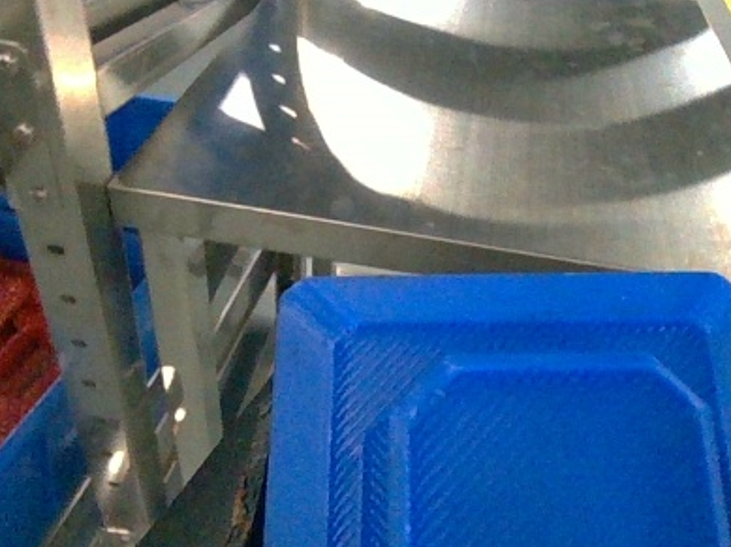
closest between the spot at pixel (609, 111) and the spot at pixel (600, 19) ... the spot at pixel (609, 111)
Euclidean the spot at pixel (600, 19)–the spot at pixel (357, 66) ... 35.3cm
3D dist the spot at pixel (690, 211) to the spot at pixel (530, 468) ... 59.3cm
distance camera to the spot at pixel (294, 384) ... 7.1cm
the spot at pixel (690, 211) depth from viewpoint ... 59.8cm
depth to the spot at pixel (357, 66) ... 76.8cm
